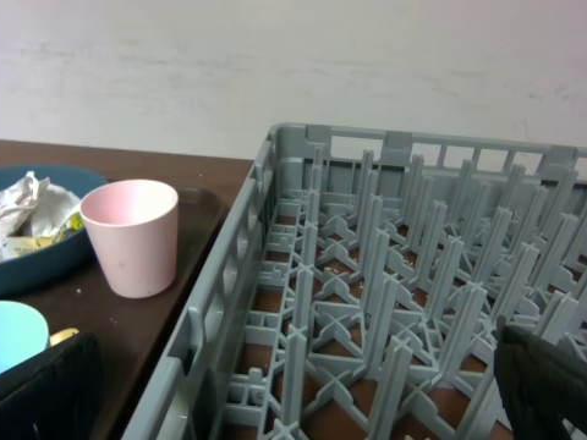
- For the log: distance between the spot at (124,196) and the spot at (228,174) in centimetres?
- about 23.6 centimetres
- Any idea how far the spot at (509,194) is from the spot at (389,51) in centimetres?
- about 24.0 centimetres
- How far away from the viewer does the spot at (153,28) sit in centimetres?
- about 53.6 centimetres
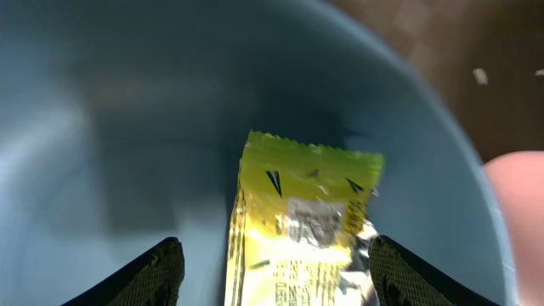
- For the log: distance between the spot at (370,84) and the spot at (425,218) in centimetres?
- about 6.3 centimetres
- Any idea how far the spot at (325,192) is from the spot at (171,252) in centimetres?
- about 5.2 centimetres
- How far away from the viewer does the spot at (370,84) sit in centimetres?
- about 10.8 centimetres
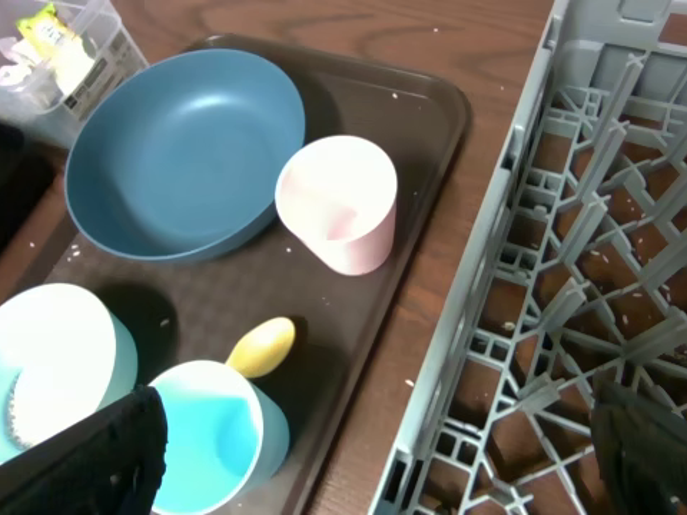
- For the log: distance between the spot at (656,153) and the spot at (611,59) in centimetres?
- about 7.8 centimetres
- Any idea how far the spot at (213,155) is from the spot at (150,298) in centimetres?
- about 13.6 centimetres
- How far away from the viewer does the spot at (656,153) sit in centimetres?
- about 33.4 centimetres
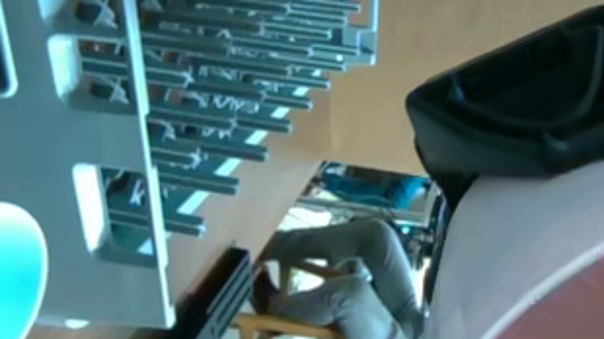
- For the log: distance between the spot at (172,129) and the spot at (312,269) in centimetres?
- about 162.0 centimetres
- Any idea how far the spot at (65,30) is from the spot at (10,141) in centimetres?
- about 7.5 centimetres
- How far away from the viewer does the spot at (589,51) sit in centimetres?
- about 13.2 centimetres
